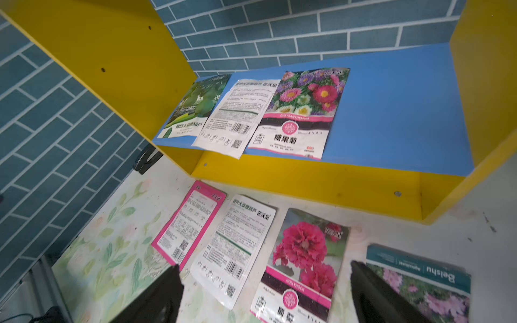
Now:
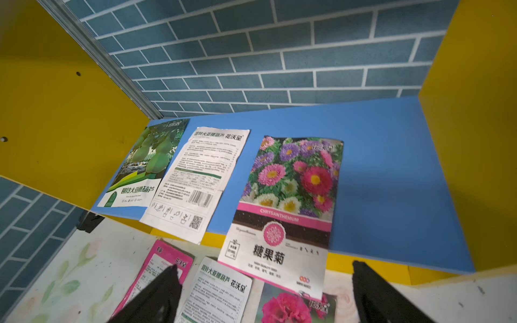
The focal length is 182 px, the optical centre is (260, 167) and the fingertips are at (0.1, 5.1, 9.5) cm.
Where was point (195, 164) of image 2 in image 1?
[236, 105]
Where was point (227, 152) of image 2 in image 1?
[264, 96]
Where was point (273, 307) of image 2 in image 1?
[292, 231]
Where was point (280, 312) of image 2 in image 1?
[298, 235]
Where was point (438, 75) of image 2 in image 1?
[466, 18]
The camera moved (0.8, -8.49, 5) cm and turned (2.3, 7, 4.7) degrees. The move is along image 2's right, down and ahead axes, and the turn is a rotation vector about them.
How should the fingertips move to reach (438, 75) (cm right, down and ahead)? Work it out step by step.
In image 1: (466, 18)
Lens distortion: small, but non-square pixels can throw off triangulation
Depth by eye ≈ 20.0 cm
Right of the camera ≈ 19.5 cm
Down from the camera ≈ -9.5 cm
From the fingertips = (right, down, depth) − fingertips = (19.5, -9.5, 20.0) − (0.1, 5.1, 9.5) = (19.4, -14.6, 10.5) cm
Between the fingers? no
